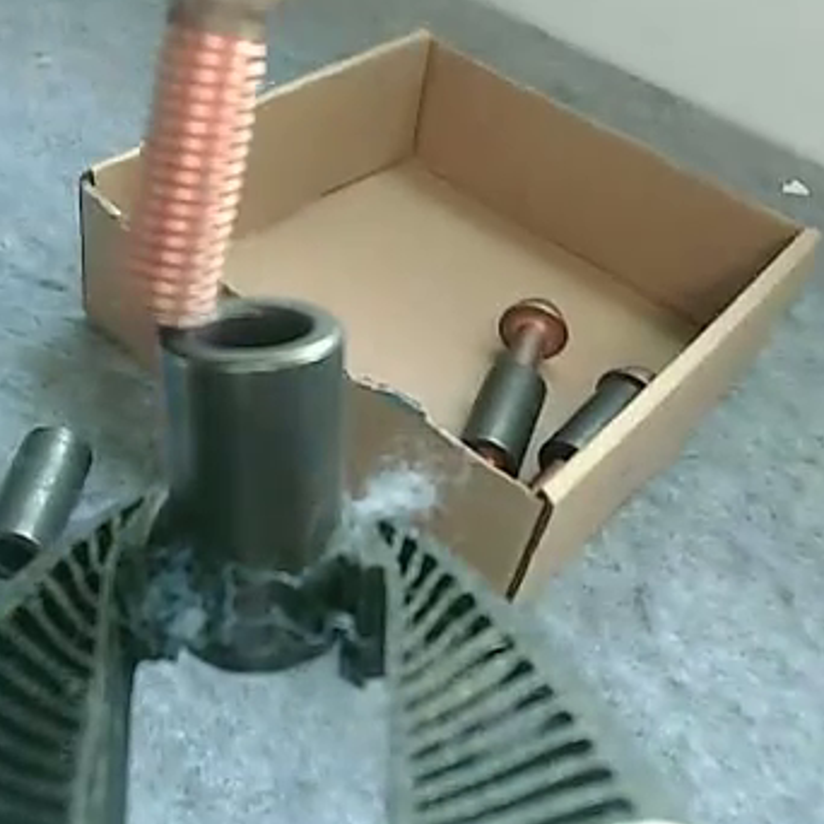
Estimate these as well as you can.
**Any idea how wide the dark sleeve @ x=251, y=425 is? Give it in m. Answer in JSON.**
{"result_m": 0.017}

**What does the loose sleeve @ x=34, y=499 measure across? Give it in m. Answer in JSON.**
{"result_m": 0.017}

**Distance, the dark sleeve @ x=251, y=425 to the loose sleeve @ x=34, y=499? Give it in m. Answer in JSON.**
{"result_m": 0.167}

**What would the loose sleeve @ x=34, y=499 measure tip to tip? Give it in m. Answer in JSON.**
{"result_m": 0.038}

